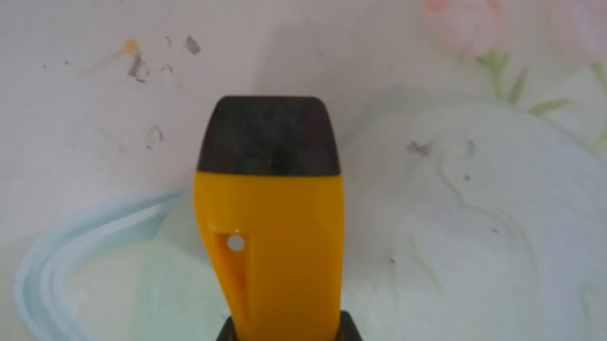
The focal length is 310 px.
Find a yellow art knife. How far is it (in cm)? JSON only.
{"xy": [277, 227], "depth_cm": 7.2}
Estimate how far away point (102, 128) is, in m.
0.107
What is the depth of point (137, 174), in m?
0.108
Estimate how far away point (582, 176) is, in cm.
10.1
